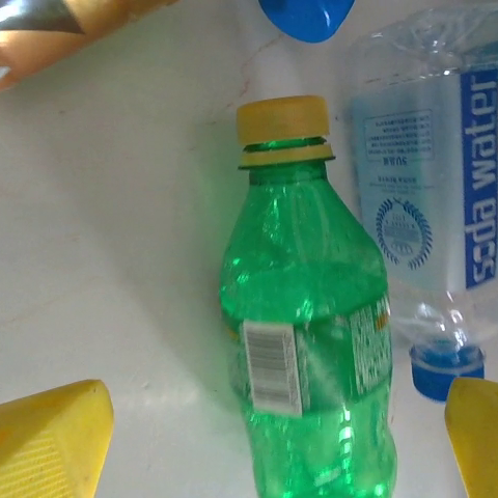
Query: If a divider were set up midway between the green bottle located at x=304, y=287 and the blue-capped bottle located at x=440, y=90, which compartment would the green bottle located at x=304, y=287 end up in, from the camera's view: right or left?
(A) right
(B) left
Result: B
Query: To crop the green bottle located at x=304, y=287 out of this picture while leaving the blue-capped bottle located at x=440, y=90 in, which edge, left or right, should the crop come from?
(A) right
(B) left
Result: B
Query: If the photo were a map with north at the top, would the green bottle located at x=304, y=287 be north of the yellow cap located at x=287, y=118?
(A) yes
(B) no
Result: B
